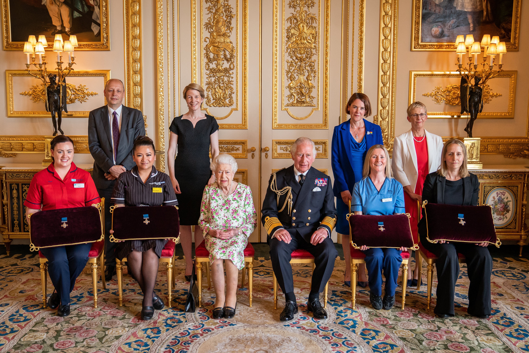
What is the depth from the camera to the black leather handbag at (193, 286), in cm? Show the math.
Opposite edges: (194, 266), (186, 312)
Real span across the line of sight ≈ 33.0 cm
Span in pixels = √((194 - 186)² + (312 - 266)²) = 47 px
Focal length ≈ 400 px
Distance = focal length × real span / span in pixels = 400 × 33.0 / 47 = 280.9 cm
